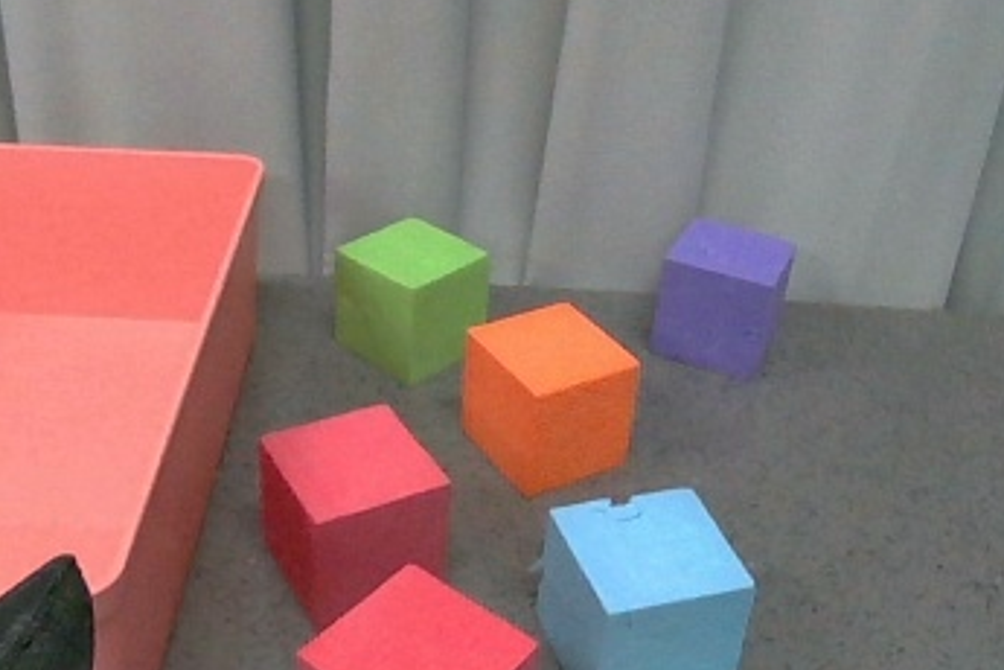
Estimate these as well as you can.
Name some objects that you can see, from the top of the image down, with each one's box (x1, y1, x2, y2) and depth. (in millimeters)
1. purple cube: [649, 218, 797, 379], 628 mm
2. green cube: [335, 218, 489, 385], 599 mm
3. orange cube: [463, 303, 640, 495], 525 mm
4. red cube: [259, 405, 451, 629], 455 mm

